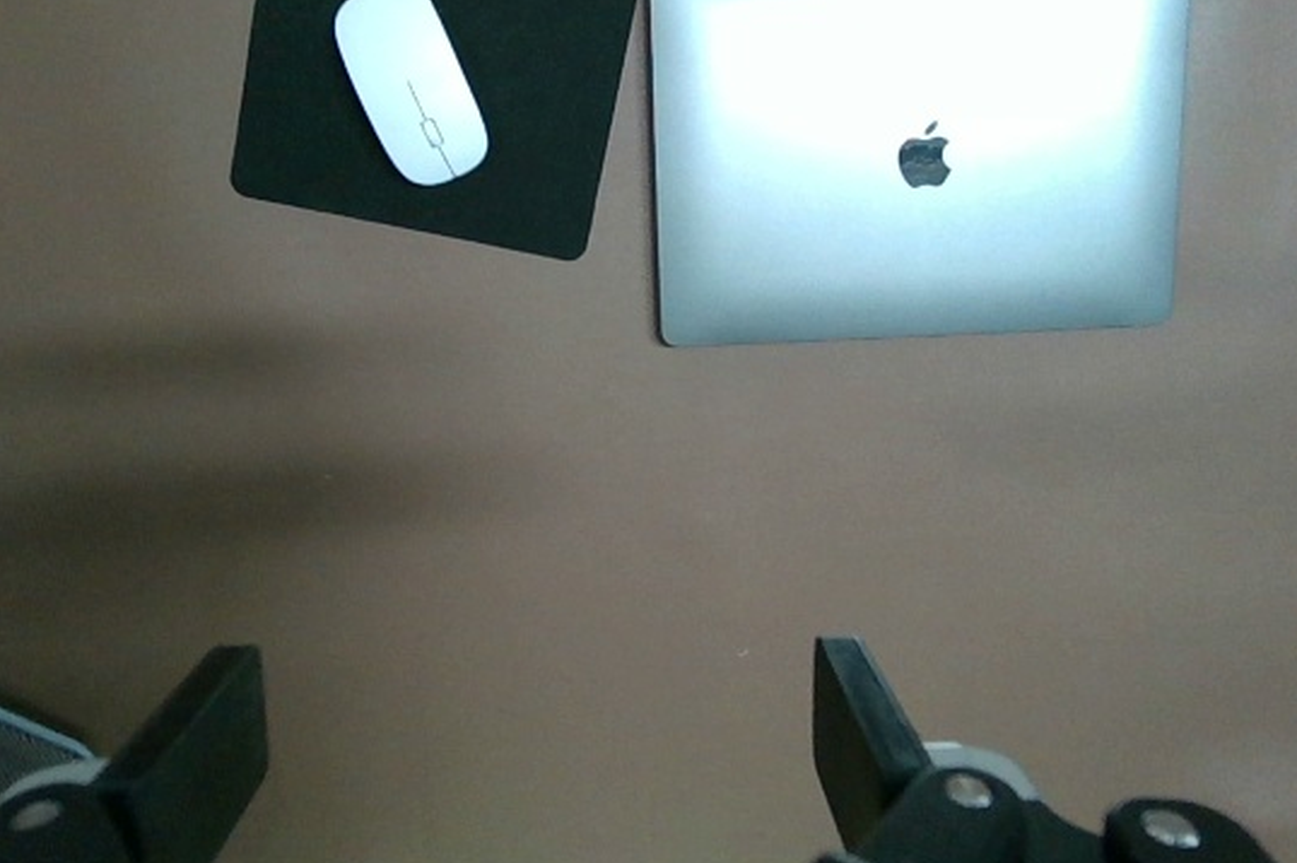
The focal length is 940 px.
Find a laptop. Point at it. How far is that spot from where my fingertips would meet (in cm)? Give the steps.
Where the fingertips would meet: at (544, 662), depth ~ 16.4 cm
Laptop: at (910, 148), depth ~ 52.8 cm
Forward = object depth - fingertip depth = 52.8 - 16.4 = 36.4 cm
Right of the fingertips ~ 18.4 cm
Down from the fingertips ~ -15.4 cm
Distance = sqrt(forward**2 + right**2 + down**2) = sqrt(36.4**2 + 18.4**2 + (-15.4)**2) = 43.6 cm
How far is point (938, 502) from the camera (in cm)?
57.1
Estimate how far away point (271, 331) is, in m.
0.55
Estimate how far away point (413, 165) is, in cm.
51.4
